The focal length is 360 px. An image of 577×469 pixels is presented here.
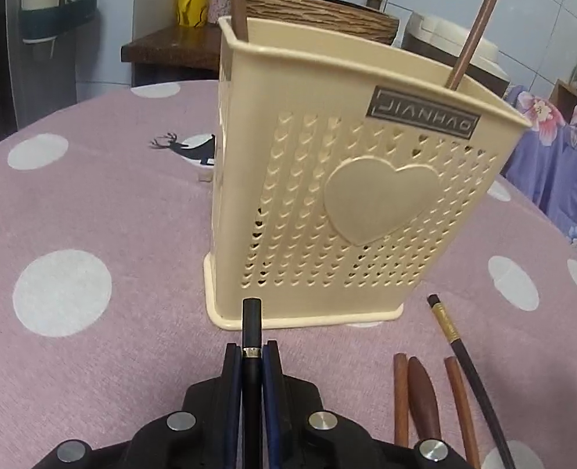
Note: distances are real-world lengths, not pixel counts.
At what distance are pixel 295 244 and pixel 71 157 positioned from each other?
25.8cm

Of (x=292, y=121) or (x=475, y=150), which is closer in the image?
(x=292, y=121)

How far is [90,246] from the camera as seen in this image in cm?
21.9

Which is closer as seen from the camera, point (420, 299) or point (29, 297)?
point (29, 297)

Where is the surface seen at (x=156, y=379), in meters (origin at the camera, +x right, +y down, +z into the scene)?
(-0.068, 0.075, 0.165)

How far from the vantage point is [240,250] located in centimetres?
15.9

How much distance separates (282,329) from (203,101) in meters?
0.335

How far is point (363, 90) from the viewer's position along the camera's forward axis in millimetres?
113

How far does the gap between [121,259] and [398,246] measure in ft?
0.565

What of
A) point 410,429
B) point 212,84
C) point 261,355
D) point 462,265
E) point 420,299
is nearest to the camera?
point 261,355

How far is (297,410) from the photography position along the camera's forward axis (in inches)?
3.25

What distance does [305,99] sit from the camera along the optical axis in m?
0.111

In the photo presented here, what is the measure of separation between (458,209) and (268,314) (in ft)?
0.390

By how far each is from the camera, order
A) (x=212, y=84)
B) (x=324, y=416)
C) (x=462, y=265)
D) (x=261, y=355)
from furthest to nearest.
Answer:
(x=212, y=84) > (x=462, y=265) > (x=261, y=355) > (x=324, y=416)

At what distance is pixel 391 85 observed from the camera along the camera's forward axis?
113 mm

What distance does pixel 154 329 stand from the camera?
186mm

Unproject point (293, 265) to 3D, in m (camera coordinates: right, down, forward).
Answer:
(0.003, 0.015, 0.175)

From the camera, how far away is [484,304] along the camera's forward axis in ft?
0.865

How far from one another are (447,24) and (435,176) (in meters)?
0.608

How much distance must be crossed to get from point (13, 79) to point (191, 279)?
0.638m

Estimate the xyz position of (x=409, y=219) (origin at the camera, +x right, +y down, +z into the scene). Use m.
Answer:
(0.057, -0.008, 0.163)

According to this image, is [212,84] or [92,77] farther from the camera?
[92,77]

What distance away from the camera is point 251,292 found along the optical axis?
0.183 meters
